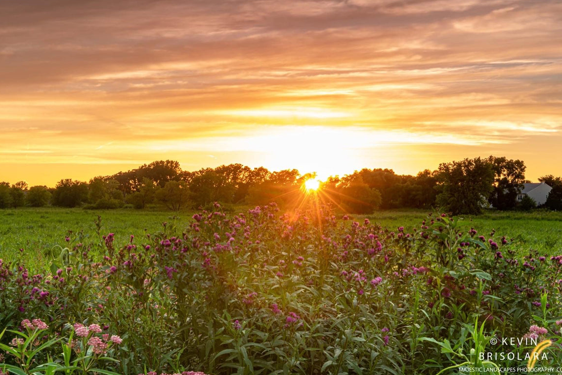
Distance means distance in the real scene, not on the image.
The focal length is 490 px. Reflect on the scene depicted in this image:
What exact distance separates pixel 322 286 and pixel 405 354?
45.1 inches

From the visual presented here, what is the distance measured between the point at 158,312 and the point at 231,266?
143 centimetres

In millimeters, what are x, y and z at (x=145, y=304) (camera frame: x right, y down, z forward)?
(-1266, 1095, 4618)

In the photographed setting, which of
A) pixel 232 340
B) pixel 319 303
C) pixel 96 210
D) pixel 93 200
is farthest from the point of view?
pixel 93 200

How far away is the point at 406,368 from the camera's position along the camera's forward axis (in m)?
4.25

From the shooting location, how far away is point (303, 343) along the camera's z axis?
391 cm

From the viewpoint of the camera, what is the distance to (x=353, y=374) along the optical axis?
13.8ft

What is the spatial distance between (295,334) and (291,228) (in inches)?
98.0

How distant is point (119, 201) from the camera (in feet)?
224

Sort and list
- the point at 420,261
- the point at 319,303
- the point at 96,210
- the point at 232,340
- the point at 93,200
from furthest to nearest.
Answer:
the point at 93,200 → the point at 96,210 → the point at 420,261 → the point at 319,303 → the point at 232,340

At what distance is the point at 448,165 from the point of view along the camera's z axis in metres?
57.3

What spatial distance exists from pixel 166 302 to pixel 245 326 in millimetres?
1079

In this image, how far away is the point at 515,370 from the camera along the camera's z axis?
427 centimetres

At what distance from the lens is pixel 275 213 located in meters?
6.83

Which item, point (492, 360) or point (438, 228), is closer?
point (492, 360)

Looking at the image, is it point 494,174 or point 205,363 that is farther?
point 494,174

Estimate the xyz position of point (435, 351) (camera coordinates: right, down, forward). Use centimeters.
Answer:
(140, 148, 432)

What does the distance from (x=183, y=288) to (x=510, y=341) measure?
3.15 metres

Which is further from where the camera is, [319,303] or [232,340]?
[319,303]

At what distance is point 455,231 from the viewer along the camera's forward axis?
16.6 ft

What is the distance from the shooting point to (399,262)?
519 centimetres

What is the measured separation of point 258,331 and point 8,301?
2.74 meters

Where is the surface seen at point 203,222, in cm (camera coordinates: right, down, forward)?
(-82, 37, 523)
